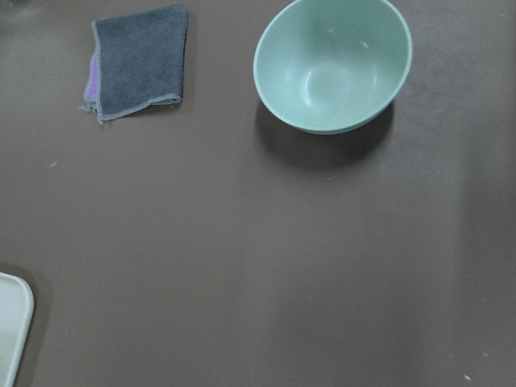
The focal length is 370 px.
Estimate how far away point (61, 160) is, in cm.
44.8
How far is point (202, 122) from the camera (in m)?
0.404
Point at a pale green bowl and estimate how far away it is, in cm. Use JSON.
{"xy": [330, 64], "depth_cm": 36.8}
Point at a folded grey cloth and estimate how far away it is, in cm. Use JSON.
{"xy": [137, 60], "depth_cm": 43.2}
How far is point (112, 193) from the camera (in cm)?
41.9
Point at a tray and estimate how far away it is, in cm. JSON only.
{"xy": [13, 322], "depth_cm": 41.9}
